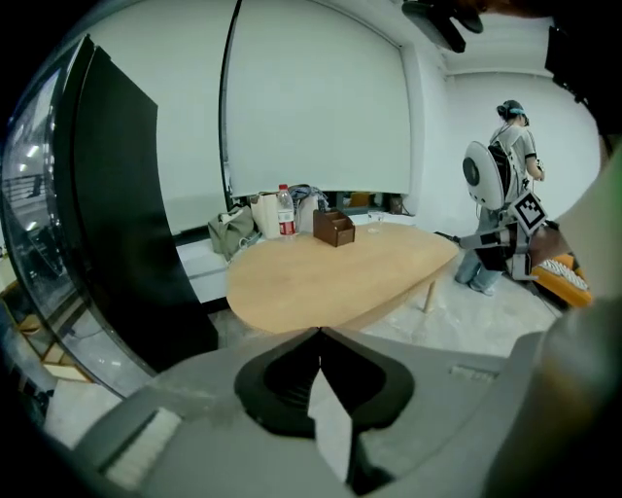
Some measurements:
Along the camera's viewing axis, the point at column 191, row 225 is 72.4 centimetres out.
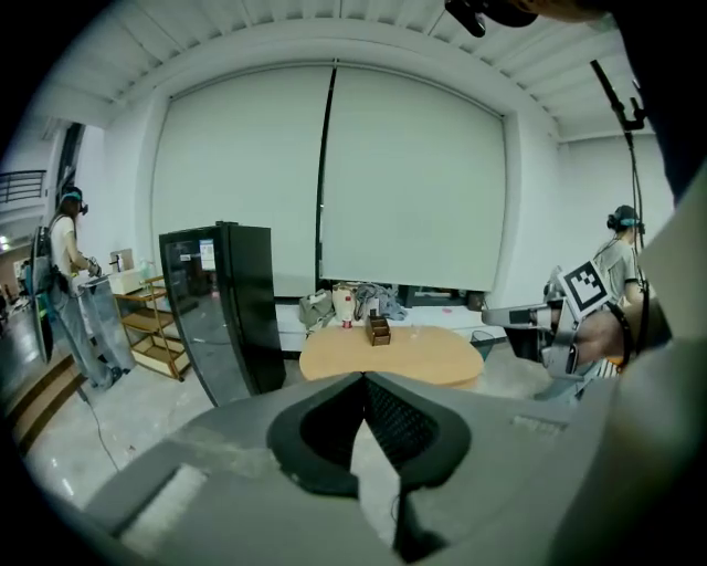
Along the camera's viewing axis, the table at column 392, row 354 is 81.1 centimetres out.
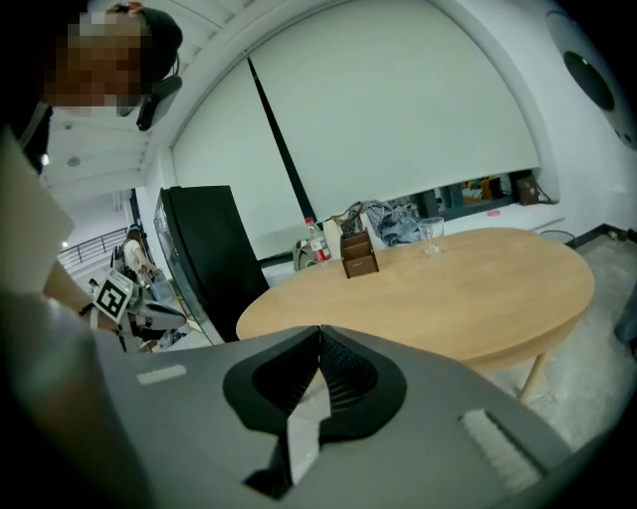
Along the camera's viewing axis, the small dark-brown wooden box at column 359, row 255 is 44.9 centimetres out.
